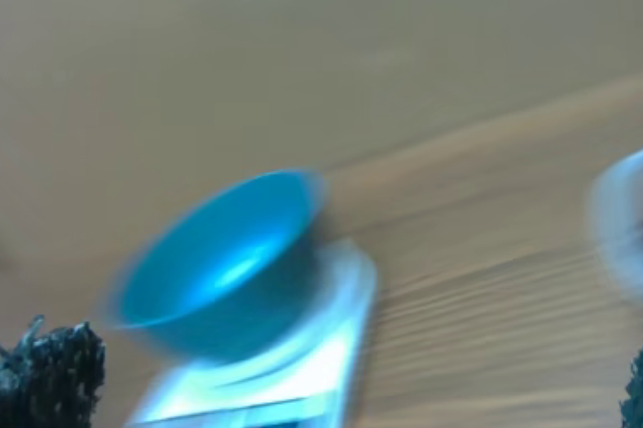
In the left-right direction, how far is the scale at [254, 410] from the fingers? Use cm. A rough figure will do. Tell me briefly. For the scale: 8 cm to the left.
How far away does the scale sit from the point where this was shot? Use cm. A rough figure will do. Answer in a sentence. That's 35 cm.
